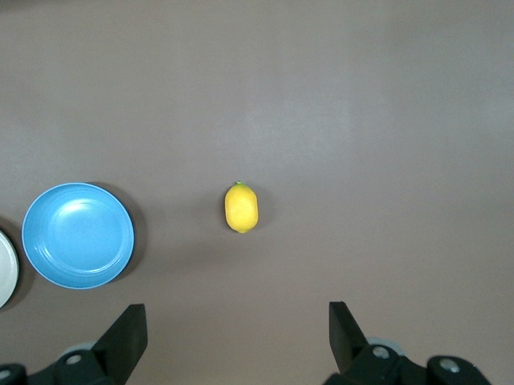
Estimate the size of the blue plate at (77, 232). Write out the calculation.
True size: about 19.5 cm
Edge pixels: (38, 196), (116, 274)
Size in pixels = sqrt((116 - 38)^2 + (274 - 196)^2) = 110 px
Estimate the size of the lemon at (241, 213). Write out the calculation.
True size: about 9.2 cm
Edge pixels: (239, 181), (243, 232)
Size in pixels = sqrt((243 - 239)^2 + (232 - 181)^2) = 51 px
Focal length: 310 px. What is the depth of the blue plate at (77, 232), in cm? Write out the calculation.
Depth = focal length * true size / size in pixels = 310 * 19.5 / 110 = 55.0 cm
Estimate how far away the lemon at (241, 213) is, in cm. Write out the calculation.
Depth = focal length * true size / size in pixels = 310 * 9.2 / 51 = 55.9 cm
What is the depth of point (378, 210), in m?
0.607
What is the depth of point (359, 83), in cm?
58.5
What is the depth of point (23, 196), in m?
0.572
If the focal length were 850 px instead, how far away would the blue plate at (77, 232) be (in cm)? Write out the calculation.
Depth = focal length * true size / size in pixels = 850 * 19.5 / 110 = 150.7 cm
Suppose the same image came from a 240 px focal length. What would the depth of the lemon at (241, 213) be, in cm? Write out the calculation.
Depth = focal length * true size / size in pixels = 240 * 9.2 / 51 = 43.3 cm
